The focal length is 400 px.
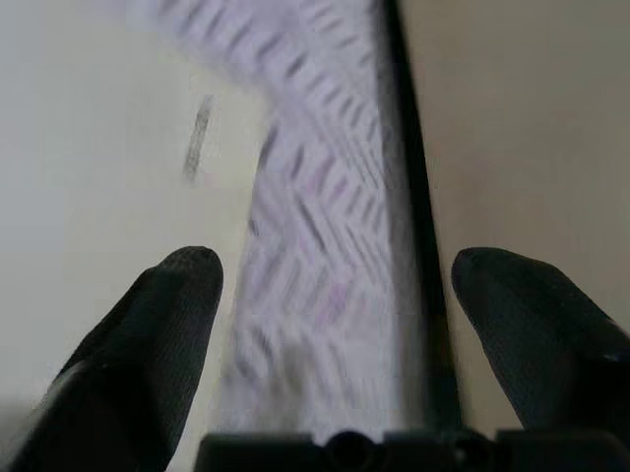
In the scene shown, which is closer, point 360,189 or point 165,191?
point 165,191

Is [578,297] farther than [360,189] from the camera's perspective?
No

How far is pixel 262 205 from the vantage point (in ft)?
0.576

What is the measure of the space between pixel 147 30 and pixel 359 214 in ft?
0.432

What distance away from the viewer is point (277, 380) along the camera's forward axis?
0.159 meters

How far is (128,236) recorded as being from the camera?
13.2 centimetres

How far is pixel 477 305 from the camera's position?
91 millimetres

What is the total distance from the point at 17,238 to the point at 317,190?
126mm

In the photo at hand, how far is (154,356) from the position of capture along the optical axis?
2.44 inches

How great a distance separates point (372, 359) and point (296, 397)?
0.051m

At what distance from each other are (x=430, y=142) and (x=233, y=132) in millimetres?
144

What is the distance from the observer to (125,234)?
0.131 meters

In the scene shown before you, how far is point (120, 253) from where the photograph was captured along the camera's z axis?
5.06 inches

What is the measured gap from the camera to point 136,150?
14.2 centimetres

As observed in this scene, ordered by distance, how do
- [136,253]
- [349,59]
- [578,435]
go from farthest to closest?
[349,59], [136,253], [578,435]

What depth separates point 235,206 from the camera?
166 millimetres

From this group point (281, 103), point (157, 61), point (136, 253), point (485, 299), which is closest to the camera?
point (485, 299)

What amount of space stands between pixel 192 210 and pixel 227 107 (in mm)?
55

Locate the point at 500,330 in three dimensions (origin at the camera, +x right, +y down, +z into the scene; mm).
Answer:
(38, 21, 81)

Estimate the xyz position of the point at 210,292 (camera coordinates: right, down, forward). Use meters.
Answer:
(-0.024, 0.014, 0.092)

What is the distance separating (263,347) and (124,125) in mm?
98

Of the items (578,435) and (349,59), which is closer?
(578,435)

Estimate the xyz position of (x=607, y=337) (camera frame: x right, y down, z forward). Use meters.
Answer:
(0.044, 0.016, 0.060)
